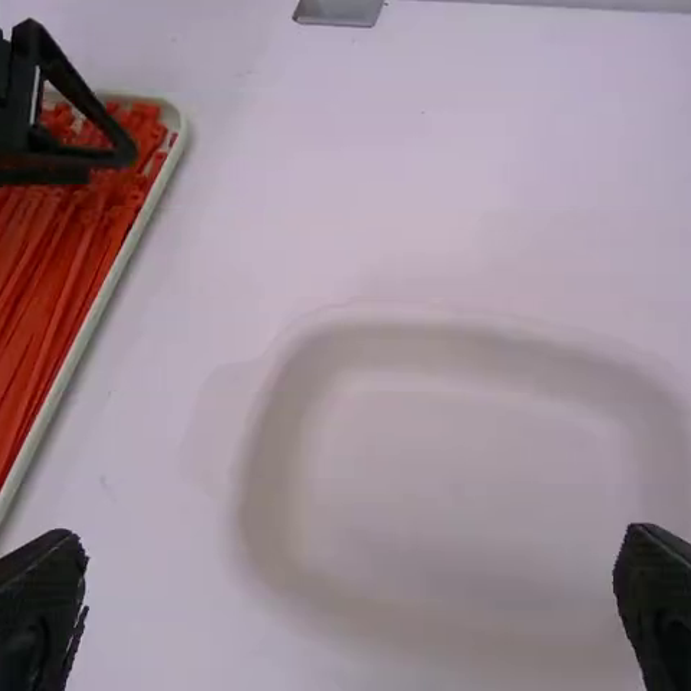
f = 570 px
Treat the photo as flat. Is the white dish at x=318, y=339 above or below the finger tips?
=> Above
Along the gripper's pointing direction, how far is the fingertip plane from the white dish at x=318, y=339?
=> 174 millimeters
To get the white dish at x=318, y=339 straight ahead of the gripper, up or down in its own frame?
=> Down
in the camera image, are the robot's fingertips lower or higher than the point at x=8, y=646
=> Higher
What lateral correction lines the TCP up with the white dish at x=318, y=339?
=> Left: 16 millimeters
